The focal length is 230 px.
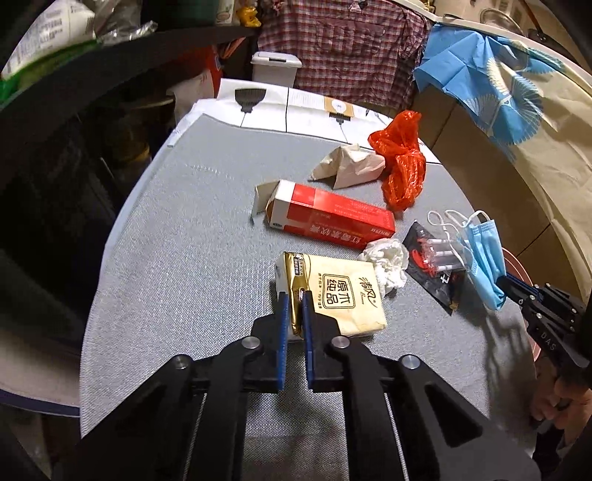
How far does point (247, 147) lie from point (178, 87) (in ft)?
0.867

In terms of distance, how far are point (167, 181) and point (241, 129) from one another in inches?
5.92

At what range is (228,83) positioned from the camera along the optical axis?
1.075ft

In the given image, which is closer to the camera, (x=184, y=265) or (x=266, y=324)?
(x=266, y=324)

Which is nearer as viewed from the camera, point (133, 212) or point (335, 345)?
point (335, 345)

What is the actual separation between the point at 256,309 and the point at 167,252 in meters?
0.081

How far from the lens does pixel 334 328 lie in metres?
0.090

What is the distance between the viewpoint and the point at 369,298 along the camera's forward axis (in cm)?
14.1

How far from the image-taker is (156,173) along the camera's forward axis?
0.605 ft

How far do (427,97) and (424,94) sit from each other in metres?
0.033

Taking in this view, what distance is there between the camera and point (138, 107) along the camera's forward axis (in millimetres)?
293

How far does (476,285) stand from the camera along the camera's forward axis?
0.540ft

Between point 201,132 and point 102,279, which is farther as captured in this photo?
point 201,132

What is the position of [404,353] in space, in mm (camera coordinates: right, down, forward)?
(84, 88, 149)

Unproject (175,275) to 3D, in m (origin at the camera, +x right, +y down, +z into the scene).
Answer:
(-0.088, 0.025, 0.147)

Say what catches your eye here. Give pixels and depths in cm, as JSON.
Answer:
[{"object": "grey table", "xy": [177, 259], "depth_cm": 15.4}, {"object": "white lidded bin", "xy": [276, 68], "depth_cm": 66.8}, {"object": "mask", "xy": [484, 259], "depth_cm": 16.7}, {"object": "red carton", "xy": [332, 218], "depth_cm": 18.0}]

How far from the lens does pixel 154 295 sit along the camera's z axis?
0.435 ft

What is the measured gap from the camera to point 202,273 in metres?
0.154
